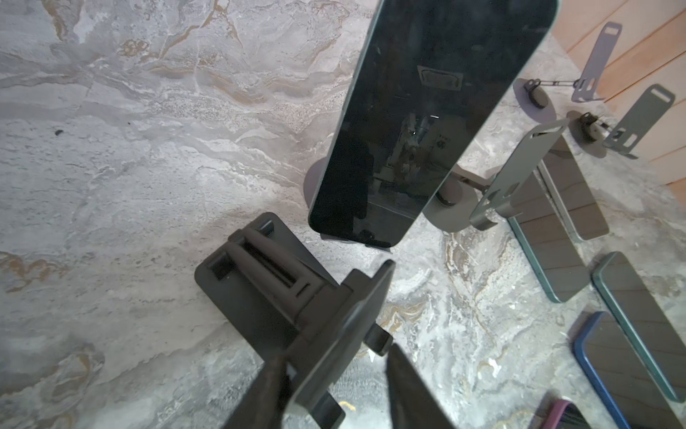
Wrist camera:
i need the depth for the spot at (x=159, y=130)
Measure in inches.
7.6 in.

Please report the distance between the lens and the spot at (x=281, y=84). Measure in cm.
24.4 cm.

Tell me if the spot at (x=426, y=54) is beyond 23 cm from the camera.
No.

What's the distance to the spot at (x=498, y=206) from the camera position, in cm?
22.6 cm.

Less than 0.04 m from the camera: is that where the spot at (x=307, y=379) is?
No.

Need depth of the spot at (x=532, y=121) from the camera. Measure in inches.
14.2 in.

